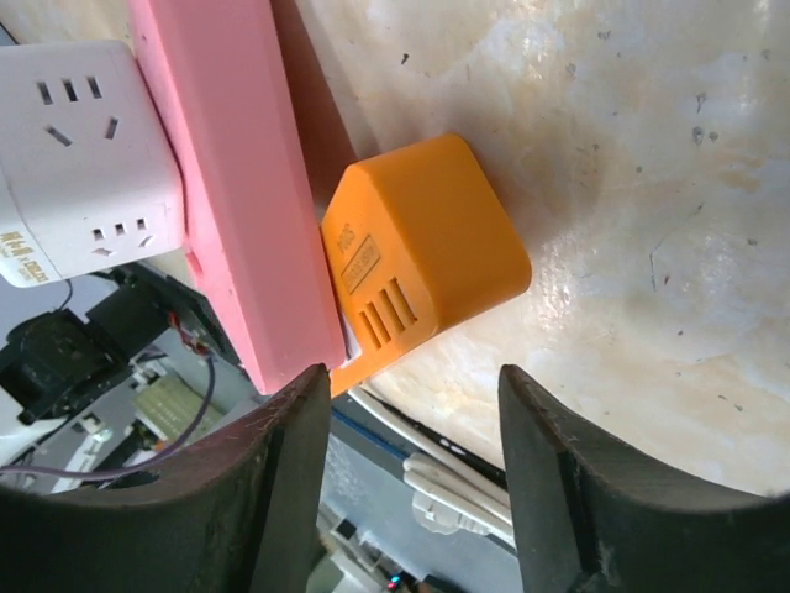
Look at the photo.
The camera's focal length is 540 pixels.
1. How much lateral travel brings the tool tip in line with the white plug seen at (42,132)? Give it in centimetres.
left by 10.5 centimetres
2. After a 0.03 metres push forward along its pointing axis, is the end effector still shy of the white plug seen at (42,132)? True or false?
true
